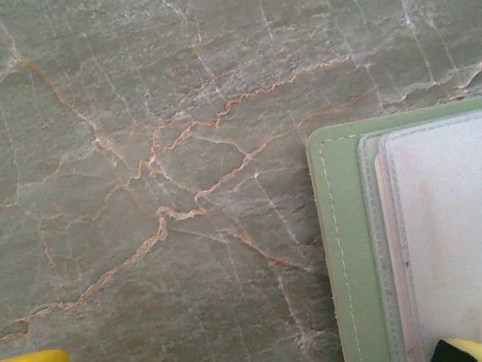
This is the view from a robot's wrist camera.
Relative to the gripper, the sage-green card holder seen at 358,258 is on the right.
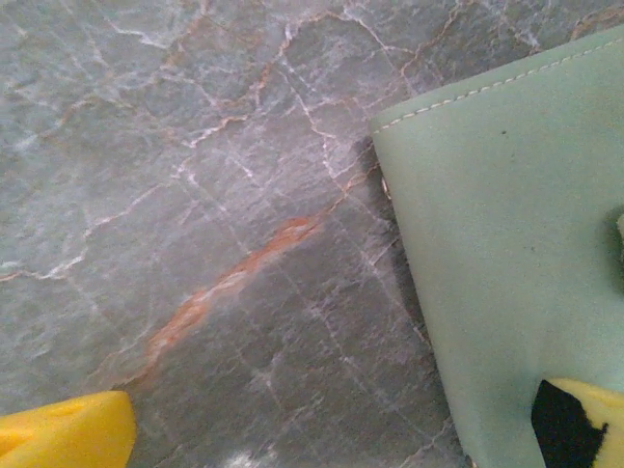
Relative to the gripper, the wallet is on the right.
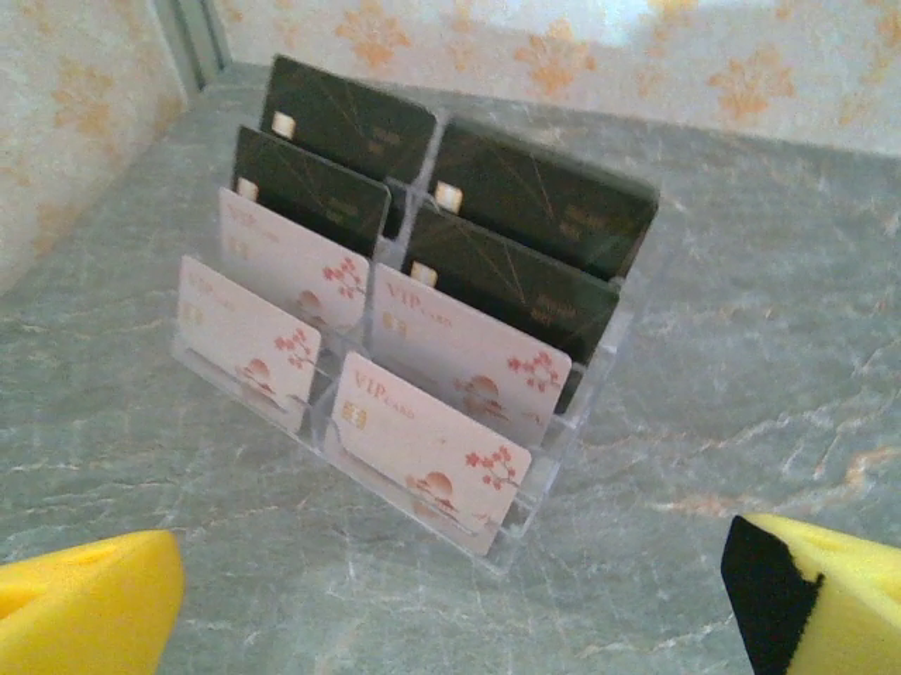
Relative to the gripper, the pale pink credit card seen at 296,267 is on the left.
